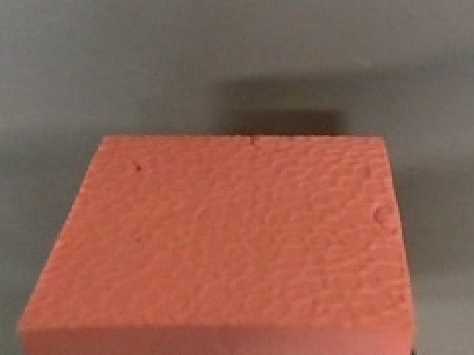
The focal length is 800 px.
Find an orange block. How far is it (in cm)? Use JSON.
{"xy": [216, 329], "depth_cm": 11.8}
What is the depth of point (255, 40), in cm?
19.0
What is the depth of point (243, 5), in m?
0.187
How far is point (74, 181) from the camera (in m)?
0.208
